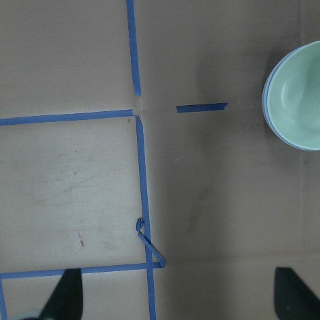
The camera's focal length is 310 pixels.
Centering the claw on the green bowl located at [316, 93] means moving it 213 millimetres to the right and 119 millimetres up.
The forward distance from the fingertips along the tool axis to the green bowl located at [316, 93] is 292 millimetres.
